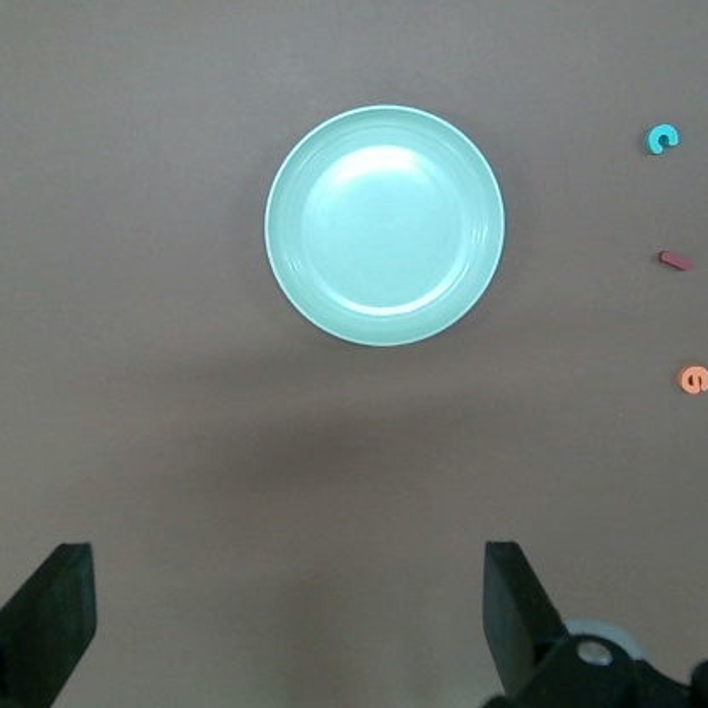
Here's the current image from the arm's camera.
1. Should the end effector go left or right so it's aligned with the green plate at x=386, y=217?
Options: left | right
right
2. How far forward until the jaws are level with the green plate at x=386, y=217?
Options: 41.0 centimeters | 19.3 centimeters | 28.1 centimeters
41.0 centimeters
